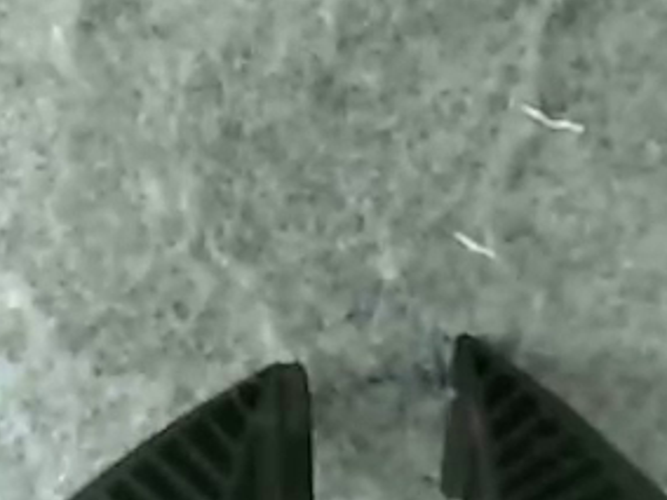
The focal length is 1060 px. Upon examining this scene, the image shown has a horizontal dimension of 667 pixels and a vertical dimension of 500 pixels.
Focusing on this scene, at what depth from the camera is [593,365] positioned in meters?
0.118

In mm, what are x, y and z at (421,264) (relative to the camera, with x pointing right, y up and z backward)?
(10, -2, -117)

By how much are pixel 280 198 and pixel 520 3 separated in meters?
0.033

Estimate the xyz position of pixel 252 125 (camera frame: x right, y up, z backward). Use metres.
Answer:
(-0.009, 0.014, -0.115)

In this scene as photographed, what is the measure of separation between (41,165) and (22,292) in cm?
1.5

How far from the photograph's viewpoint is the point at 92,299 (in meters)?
0.121

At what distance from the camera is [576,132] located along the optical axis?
4.43 inches

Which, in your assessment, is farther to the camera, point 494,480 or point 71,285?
point 71,285

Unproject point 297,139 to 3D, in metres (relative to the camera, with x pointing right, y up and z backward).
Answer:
(-0.004, 0.012, -0.115)

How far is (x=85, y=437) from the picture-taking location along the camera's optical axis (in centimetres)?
12.5

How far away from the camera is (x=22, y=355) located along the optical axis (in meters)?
0.123

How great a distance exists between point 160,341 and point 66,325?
0.036 feet

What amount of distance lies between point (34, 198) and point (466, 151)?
4.8 centimetres

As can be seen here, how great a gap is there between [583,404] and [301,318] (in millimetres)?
34

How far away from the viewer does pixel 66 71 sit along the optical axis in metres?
0.115

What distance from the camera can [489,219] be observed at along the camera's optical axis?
116 millimetres

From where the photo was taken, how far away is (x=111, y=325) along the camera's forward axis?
0.399 feet

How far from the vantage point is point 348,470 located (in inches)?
4.88

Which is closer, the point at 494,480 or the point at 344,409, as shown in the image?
the point at 494,480
